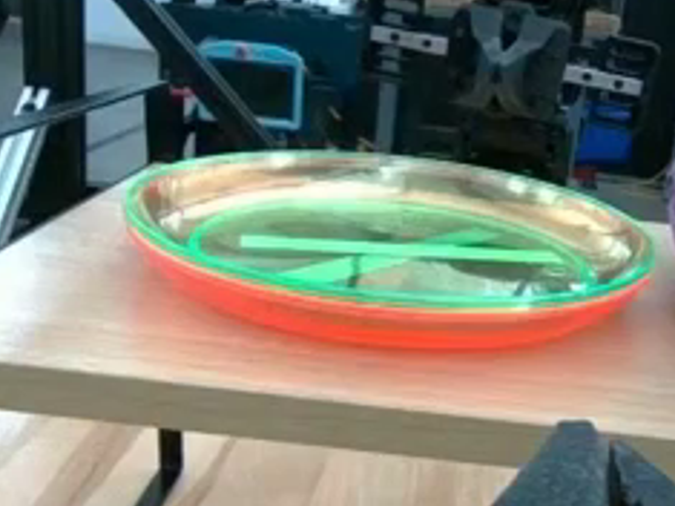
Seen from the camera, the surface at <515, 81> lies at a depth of 0.509 meters.
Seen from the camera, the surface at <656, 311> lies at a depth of 0.263 meters.
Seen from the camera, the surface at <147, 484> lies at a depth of 0.430 meters.
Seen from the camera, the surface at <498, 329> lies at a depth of 0.224 meters.
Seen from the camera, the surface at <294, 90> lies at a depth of 2.594 meters.
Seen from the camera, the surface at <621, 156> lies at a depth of 3.694 meters.
